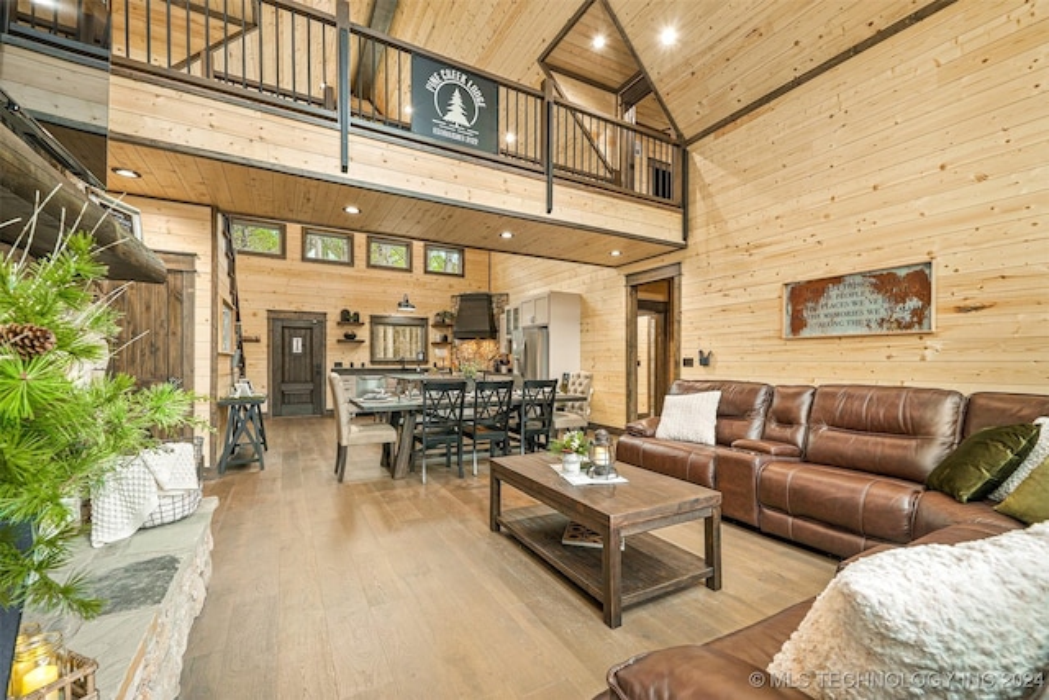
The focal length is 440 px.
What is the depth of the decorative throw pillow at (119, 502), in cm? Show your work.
Edges: (153, 474), (89, 538)
Real size ~ 37.8 cm
Apparent size = sqrt((153 - 89)**2 + (538 - 474)**2) = 91 px
Distance = focal length * real size / apparent size = 440 * 37.8 / 91 = 182.8 cm
